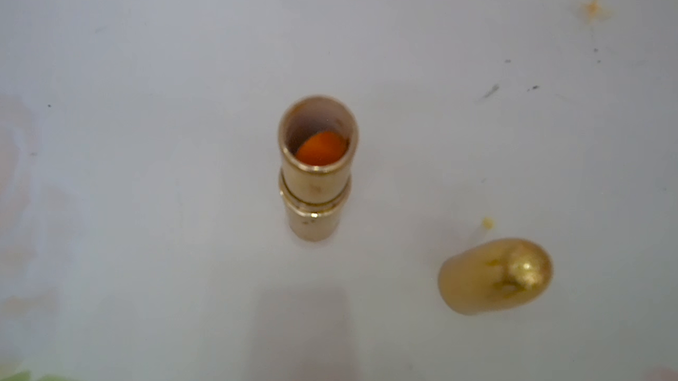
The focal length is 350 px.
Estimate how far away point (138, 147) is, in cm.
13.6
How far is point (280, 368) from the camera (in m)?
0.117
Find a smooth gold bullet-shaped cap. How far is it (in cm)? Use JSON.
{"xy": [497, 275], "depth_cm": 9.3}
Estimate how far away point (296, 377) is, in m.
0.116
